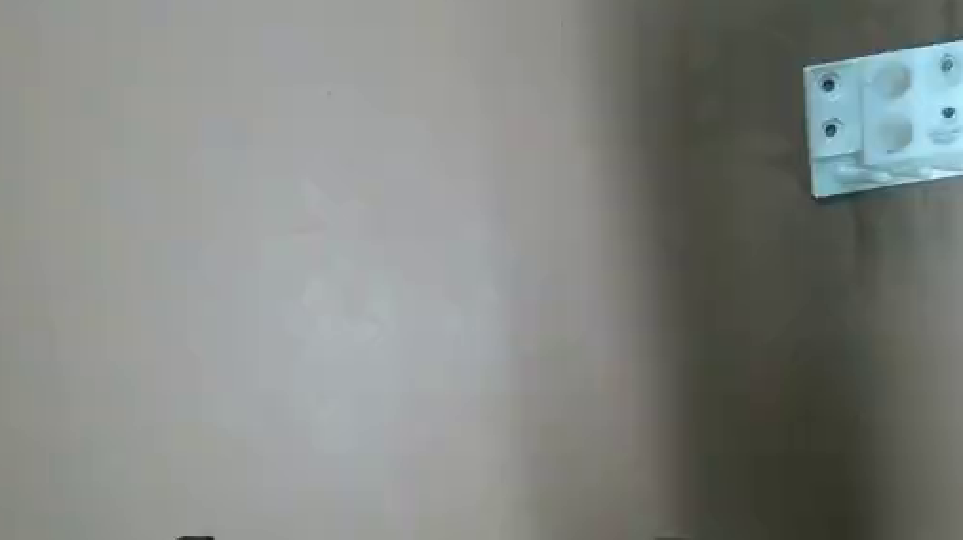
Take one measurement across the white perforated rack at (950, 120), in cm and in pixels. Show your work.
Actual size ≈ 9.6 cm
Edges: (938, 44), (959, 174)
Size in pixels = sqrt((959 - 938)^2 + (174 - 44)^2) = 132 px
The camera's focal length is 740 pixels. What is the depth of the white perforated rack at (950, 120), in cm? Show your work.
Depth = focal length * actual size / size in pixels = 740 * 9.6 / 132 = 53.8 cm
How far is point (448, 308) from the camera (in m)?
0.610
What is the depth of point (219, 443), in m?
0.646
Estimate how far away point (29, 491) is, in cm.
66.3
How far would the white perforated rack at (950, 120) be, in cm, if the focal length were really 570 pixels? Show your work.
Depth = focal length * actual size / size in pixels = 570 * 9.6 / 132 = 41.5 cm
